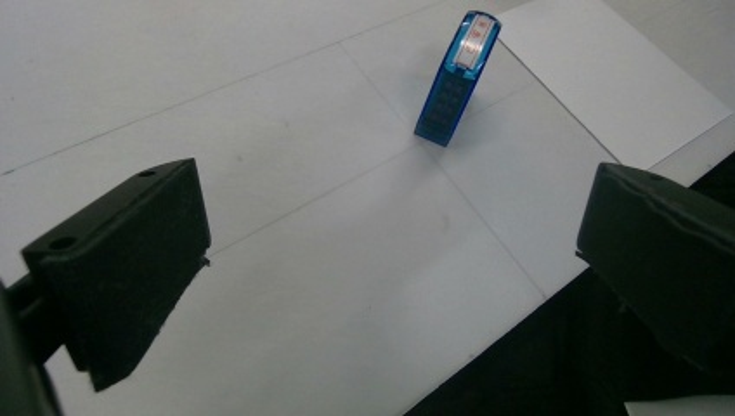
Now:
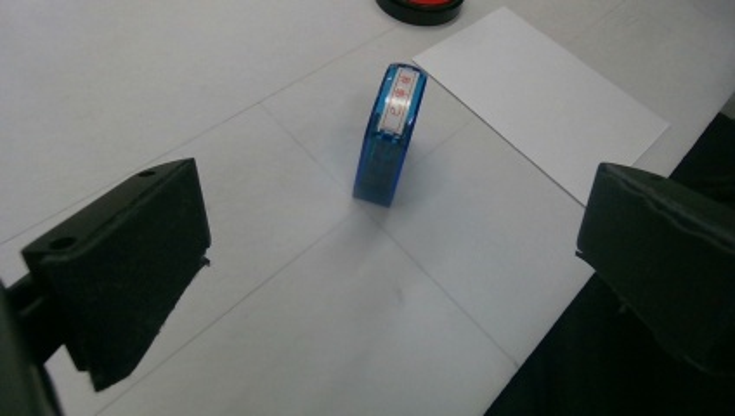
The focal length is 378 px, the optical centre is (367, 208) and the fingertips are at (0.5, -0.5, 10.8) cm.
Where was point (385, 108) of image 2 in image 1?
[459, 49]
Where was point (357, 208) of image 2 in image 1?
[417, 144]
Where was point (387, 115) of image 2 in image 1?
[462, 53]
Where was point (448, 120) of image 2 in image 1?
[510, 80]
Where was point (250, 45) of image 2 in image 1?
out of view
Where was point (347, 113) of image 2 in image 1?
[417, 62]
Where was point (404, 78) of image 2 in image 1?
[481, 23]
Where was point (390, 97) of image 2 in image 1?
[466, 39]
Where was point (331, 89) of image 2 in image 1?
[405, 39]
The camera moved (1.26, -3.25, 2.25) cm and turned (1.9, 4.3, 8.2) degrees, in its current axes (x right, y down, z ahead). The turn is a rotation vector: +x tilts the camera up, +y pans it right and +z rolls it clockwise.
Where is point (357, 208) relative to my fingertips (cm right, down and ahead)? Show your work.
Match in image 1: (417, 144)
Lens distortion: small
Corrected for the turn = (417, 144) rotated by (-1.9, -4.3, -8.2) degrees = (380, 153)
Disparity in y = 153 − 208 = -55 px
Pixels from centre = 153 − 208 = -55 px
Depth = (focal length × move down − pixels from centre × move ahead) ÷ disparity = (378 × (-3.25) − (-55) × 2.25) ÷ (-55) = (-1228.5 − (-123.75)) ÷ (-55) = -1104.75 ÷ (-55) = 20.1 cm
Right of the camera = (x − centre x) × depth ÷ focal length = (357 − 367) × 20.1 ÷ 378 = -0.5 cm
Down from the camera = (y − centre y) × depth ÷ focal length = (208 − 208) × 20.1 ÷ 378 = 0.0 cm
From the fingertips = (right, down, depth) − fingertips = (-0.5, 0.0, 20.1) − (0.5, -0.5, 10.8) = (-1.0, 0.5, 9.3) cm
If I closed now, would that point be between the fingertips? no
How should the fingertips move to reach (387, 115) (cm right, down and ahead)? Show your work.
Match in image 1: (462, 53)
Lens distortion: small
Corrected for the turn = (462, 53) rotated by (-1.9, -4.3, -8.2) degrees = (410, 60)
Disparity in y = 60 − 115 = -55 px
Pixels from centre = 60 − 208 = -148 px
Depth = (focal length × move down − pixels from centre × move ahead) ÷ disparity = (378 × (-3.25) − (-148) × 2.25) ÷ (-55) = (-1228.5 − (-333)) ÷ (-55) = -895.5 ÷ (-55) = 16.3 cm
Right of the camera = (x − centre x) × depth ÷ focal length = (387 − 367) × 16.3 ÷ 378 = 0.9 cm
Down from the camera = (y − centre y) × depth ÷ focal length = (115 − 208) × 16.3 ÷ 378 = -4.0 cm
From the fingertips = (right, down, depth) − fingertips = (0.9, -4.0, 16.3) − (0.5, -0.5, 10.8) = (0.4, -3.5, 5.5) cm
If I closed now, would that point be between the fingertips? no
